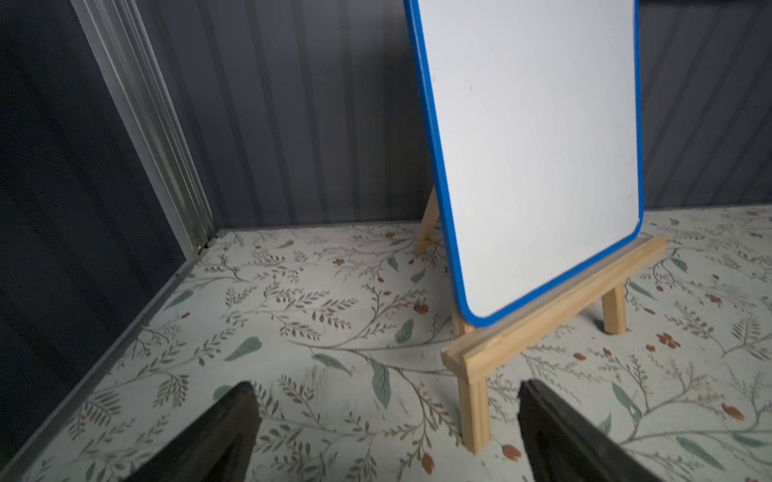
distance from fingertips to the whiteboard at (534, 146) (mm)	169
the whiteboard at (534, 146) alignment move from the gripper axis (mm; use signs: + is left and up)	-99, 60
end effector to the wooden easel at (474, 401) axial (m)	0.047
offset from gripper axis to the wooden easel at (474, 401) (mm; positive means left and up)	-56, -74
